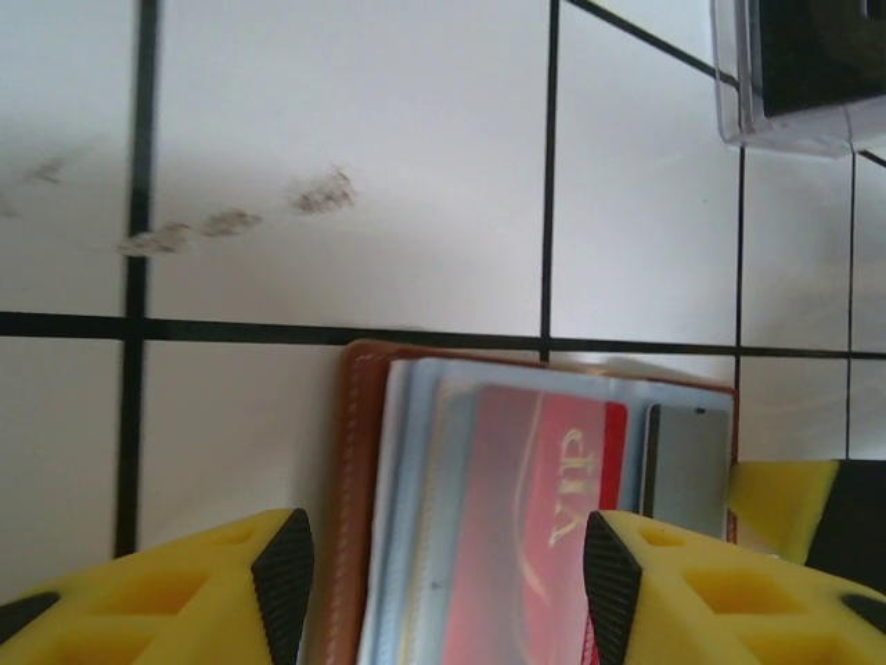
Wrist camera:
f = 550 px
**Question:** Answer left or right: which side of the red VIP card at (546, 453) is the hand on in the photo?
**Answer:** Left

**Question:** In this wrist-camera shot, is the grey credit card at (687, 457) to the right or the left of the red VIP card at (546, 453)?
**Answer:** Right

